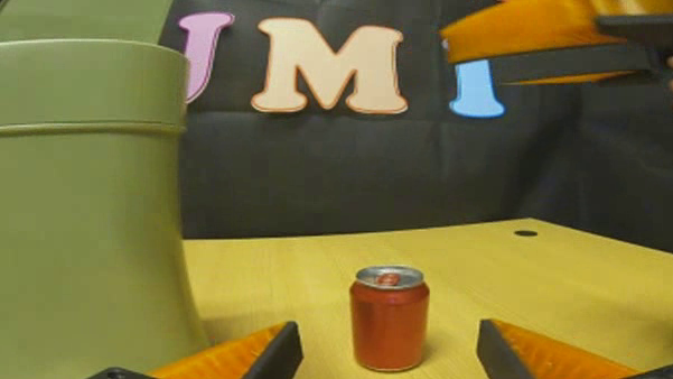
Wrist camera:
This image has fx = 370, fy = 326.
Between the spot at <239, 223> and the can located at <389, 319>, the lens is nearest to the can located at <389, 319>.
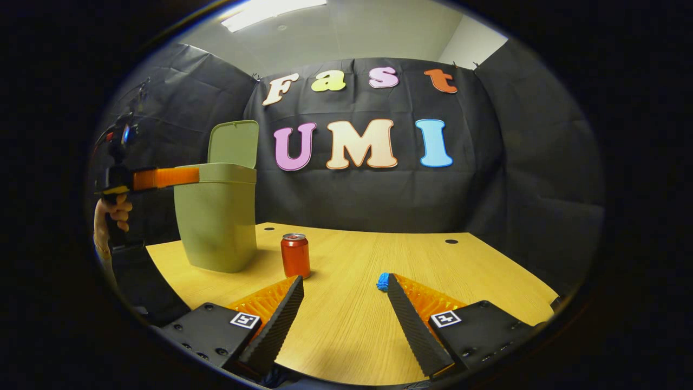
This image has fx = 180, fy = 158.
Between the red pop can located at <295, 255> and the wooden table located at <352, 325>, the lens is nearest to the wooden table.
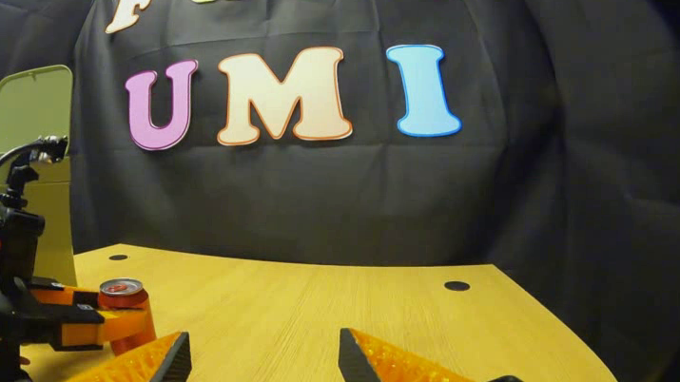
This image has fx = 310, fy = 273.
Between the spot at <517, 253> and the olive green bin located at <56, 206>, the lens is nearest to the olive green bin located at <56, 206>.
